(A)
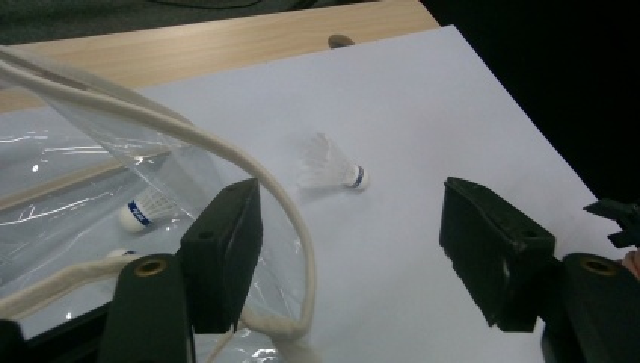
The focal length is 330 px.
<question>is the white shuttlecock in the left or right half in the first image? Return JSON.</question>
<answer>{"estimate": "left"}</answer>
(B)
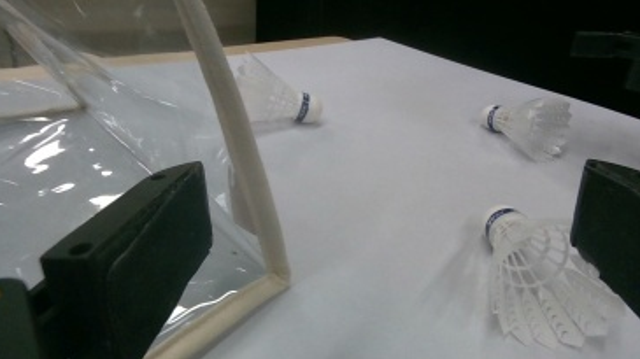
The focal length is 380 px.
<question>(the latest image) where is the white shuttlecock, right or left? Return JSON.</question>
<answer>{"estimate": "right"}</answer>
